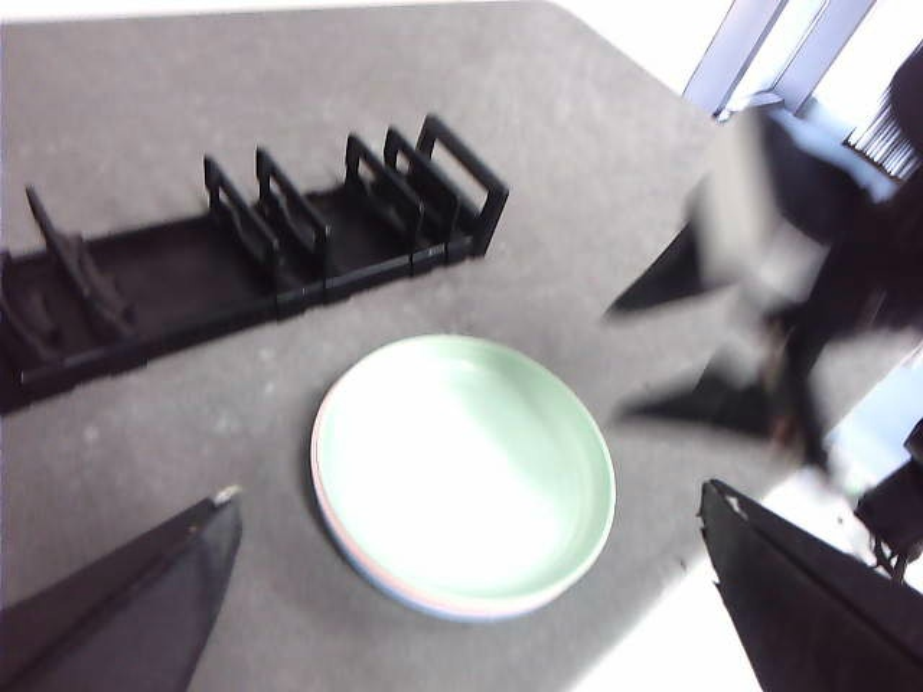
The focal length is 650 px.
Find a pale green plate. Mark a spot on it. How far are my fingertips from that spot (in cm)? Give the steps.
Where the fingertips would meet: pixel (477, 504), depth ≈ 12.3 cm
Pale green plate: pixel (463, 467), depth ≈ 47.5 cm
Ahead = object depth - fingertip depth = 47.5 - 12.3 = 35.2 cm
Right of the fingertips ≈ -0.7 cm
Down from the fingertips ≈ 5.8 cm
Straight-line distance = √(ahead² + right² + down²) = √(35.2² + (-0.7)² + 5.8²) = 35.7 cm
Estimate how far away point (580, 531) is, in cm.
45.1
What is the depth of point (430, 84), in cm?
83.1
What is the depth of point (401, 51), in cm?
86.2
